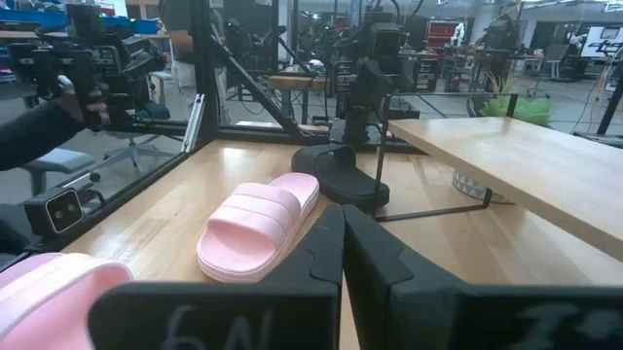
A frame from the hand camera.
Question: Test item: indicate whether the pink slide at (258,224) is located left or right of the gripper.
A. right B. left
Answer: B

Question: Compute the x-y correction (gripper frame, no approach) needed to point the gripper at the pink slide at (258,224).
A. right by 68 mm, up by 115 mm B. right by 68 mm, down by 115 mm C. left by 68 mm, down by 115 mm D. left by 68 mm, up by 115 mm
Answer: C

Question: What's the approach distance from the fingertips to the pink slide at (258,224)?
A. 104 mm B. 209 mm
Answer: B

